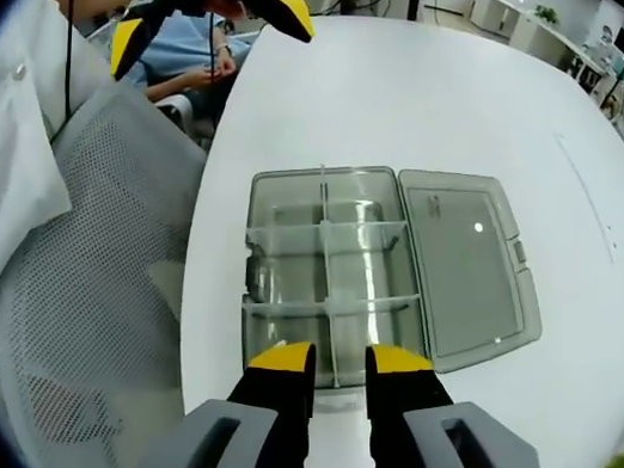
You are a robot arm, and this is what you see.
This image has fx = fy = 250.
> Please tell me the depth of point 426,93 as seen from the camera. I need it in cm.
Roughly 30.9 cm.
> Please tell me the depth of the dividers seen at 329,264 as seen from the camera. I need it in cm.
Roughly 20.9 cm.
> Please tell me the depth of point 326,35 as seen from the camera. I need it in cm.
Roughly 42.4 cm.
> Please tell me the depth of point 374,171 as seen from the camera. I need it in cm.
Roughly 19.2 cm.
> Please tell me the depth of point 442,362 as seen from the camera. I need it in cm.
Roughly 13.8 cm.
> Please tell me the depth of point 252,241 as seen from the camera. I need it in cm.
Roughly 17.8 cm.
